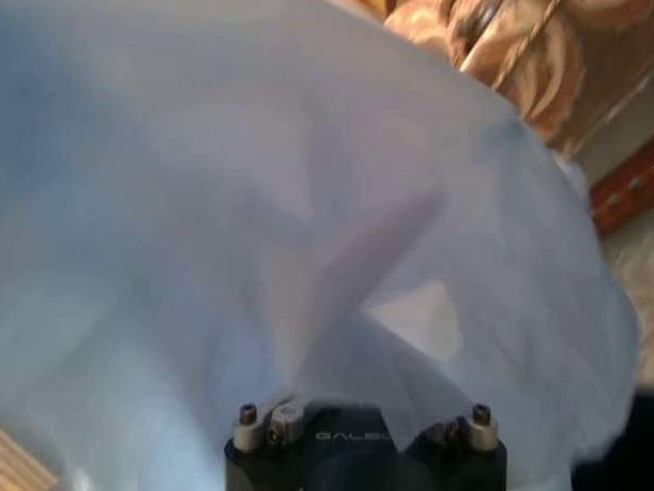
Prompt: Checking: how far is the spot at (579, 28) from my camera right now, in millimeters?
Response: 521 millimeters

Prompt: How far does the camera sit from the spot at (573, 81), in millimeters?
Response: 550 millimeters

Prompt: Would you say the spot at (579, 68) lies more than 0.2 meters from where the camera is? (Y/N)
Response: Y

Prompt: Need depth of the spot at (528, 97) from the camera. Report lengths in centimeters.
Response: 59.4 centimeters

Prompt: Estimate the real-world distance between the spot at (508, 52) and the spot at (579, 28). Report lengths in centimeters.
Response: 10.2 centimeters

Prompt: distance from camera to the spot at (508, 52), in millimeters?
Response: 597 millimeters

